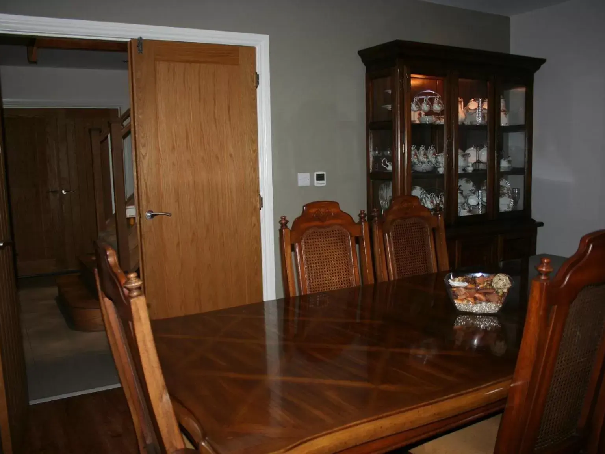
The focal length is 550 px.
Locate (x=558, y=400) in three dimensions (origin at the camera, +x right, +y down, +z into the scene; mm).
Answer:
(583, 395, 1268)

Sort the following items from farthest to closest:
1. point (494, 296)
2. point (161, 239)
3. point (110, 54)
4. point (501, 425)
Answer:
point (110, 54) > point (161, 239) > point (494, 296) > point (501, 425)

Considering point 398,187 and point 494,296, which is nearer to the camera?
point 494,296

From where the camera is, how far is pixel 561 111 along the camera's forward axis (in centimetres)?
432

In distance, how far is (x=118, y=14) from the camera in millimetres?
3076

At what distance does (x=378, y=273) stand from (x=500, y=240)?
1897 mm

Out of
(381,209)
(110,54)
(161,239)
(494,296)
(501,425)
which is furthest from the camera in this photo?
(110,54)

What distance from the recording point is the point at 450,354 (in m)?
1.55

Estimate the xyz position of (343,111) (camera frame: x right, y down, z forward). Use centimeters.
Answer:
(29, -80, 384)

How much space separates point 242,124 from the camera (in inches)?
138

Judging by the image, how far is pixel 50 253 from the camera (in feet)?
21.9

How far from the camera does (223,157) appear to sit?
345 centimetres

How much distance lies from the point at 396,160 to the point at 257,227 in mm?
1020

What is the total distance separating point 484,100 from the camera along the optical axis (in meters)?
4.11

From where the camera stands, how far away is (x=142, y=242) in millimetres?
3276

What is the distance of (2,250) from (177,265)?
1066 mm

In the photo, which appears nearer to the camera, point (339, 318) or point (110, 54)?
point (339, 318)

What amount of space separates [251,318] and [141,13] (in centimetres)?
208

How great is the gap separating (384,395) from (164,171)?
2347 millimetres

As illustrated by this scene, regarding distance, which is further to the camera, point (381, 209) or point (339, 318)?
point (381, 209)

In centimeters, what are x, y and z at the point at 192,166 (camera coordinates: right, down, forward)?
(-67, -37, 337)

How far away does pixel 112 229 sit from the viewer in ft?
18.1

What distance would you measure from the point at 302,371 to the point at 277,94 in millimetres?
2467
